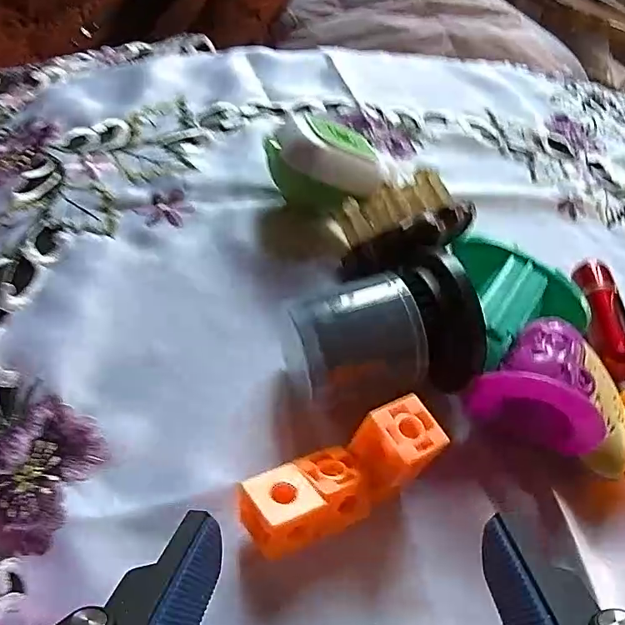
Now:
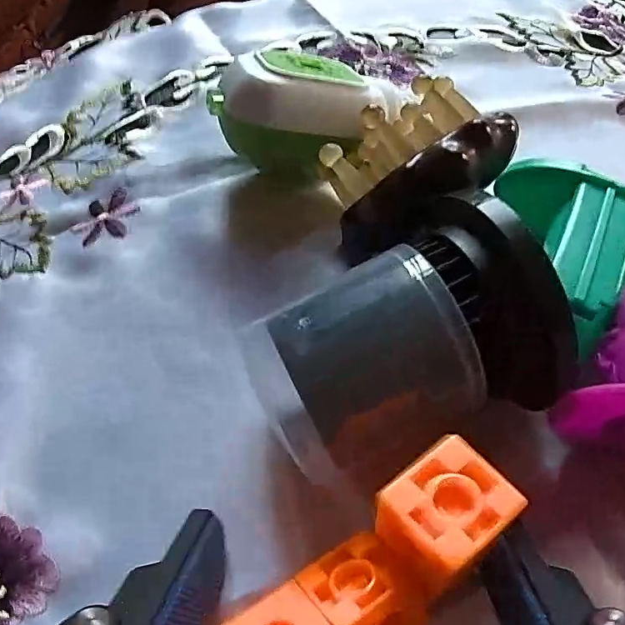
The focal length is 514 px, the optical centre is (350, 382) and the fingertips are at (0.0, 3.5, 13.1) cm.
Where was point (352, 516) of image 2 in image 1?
[326, 438]
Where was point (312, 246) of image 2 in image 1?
[319, 264]
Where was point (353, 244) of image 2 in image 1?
[351, 268]
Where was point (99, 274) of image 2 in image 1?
[158, 250]
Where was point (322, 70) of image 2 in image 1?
[350, 142]
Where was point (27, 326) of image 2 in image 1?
[94, 274]
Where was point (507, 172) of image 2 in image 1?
[462, 241]
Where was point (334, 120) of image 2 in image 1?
[354, 181]
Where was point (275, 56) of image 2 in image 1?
[318, 121]
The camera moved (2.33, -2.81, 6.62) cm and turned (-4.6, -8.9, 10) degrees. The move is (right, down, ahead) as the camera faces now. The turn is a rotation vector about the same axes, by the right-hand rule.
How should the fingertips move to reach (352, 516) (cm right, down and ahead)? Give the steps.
Match in image 1: (326, 438)
Lens distortion: small
With the camera's turn undone = (326, 438) rotated by (4.6, 8.9, -10) degrees = (412, 393)
Parallax in y = 393 − 516 = -123 px
Pixels from centre = 393 − 382 = 11 px
Depth = (focal length × move down − pixels from centre × move ahead) ÷ parallax = (514 × (-2.81) − 11 × 6.62) ÷ (-123) = (-1444.34 − 72.82) ÷ (-123) = -1517.16 ÷ (-123) = 12.3 cm
Right of the camera = (x − centre x) × depth ÷ focal length = (352 − 350) × 12.3 ÷ 514 = 0.0 cm
Down from the camera = (y − centre y) × depth ÷ focal length = (516 − 382) × 12.3 ÷ 514 = 3.2 cm
From the fingertips = (right, down, depth) − fingertips = (0.0, 3.2, 12.3) − (0.0, 3.5, 13.1) = (0.0, -0.3, -0.8) cm
Between the fingers? yes
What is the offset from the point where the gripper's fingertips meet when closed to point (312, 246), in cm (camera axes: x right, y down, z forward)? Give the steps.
Match in image 1: (319, 264)
Lens distortion: small
With the camera's turn undone = (319, 264) rotated by (4.6, 8.9, -10) degrees = (375, 220)
Parallax in x = 375 − 312 = 63 px
Pixels from centre = 375 − 350 = 25 px
Depth = (focal length × move right − pixels from centre × move ahead) ÷ parallax = (514 × 2.33 − 25 × 6.62) ÷ 63 = (1197.62 − 165.5) ÷ 63 = 1032.12 ÷ 63 = 16.4 cm
Right of the camera = (x − centre x) × depth ÷ focal length = (312 − 350) × 16.4 ÷ 514 = -1.2 cm
Down from the camera = (y − centre y) × depth ÷ focal length = (246 − 382) × 16.4 ÷ 514 = -4.3 cm
From the fingertips = (right, down, depth) − fingertips = (-1.2, -4.3, 16.4) − (0.0, 3.5, 13.1) = (-1.2, -7.8, 3.3) cm
Between the fingers? no
